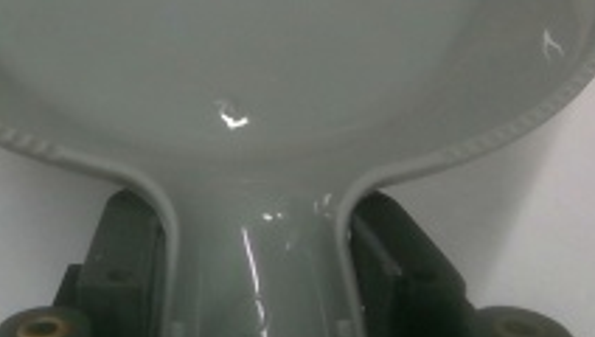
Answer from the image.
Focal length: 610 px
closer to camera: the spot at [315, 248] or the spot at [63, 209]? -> The spot at [315, 248], by the look of it.
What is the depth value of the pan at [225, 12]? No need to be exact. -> Its depth is about 18 centimetres.
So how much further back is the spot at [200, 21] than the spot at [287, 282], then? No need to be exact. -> By about 9 centimetres.
